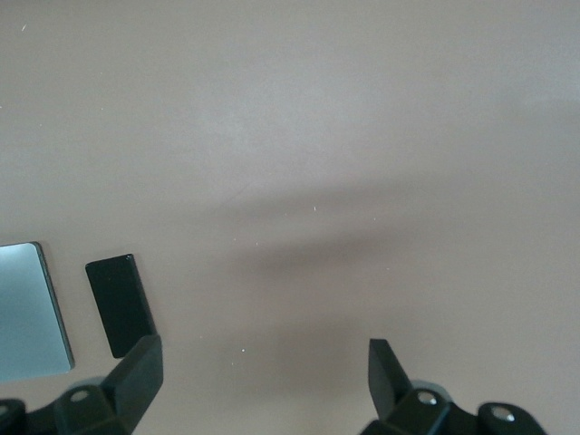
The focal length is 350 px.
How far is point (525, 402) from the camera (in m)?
0.575
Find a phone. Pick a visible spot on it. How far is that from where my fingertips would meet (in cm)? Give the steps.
Where the fingertips would meet: pixel (269, 346), depth ≈ 16.4 cm
Phone: pixel (120, 304), depth ≈ 53.3 cm
Ahead = object depth - fingertip depth = 53.3 - 16.4 = 36.9 cm
Right of the fingertips ≈ -25.3 cm
Down from the fingertips ≈ 7.1 cm
Total distance = √(ahead² + right² + down²) = √(36.9² + (-25.3)² + 7.1²) = 45.3 cm
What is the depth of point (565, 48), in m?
0.481
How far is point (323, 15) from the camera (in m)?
0.471
